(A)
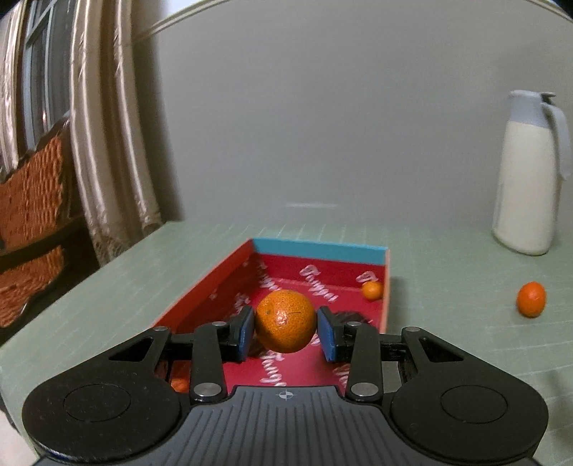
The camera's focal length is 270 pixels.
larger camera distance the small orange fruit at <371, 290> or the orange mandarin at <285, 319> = The small orange fruit.
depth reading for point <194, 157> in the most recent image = 24 inches.
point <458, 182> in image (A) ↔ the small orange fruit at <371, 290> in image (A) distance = 13 inches.
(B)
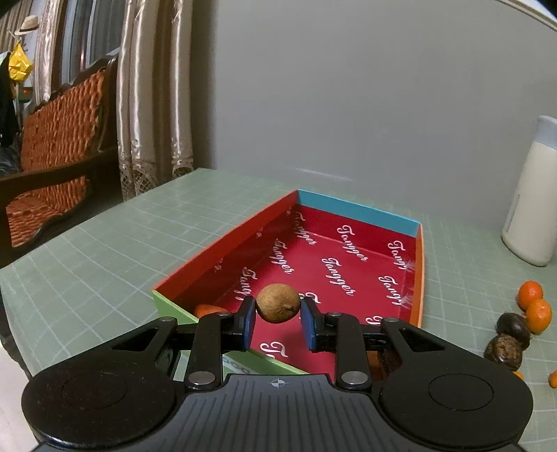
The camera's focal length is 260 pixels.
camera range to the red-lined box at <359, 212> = 13 inches.
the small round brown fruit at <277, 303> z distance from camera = 6 inches.
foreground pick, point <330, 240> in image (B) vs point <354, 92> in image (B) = Point <330, 240> in image (B).
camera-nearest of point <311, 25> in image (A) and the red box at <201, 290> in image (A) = The red box at <201, 290> in image (A).
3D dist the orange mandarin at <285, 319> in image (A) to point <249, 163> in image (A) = 20 inches.
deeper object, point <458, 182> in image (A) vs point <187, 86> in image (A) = Point <187, 86> in image (A).
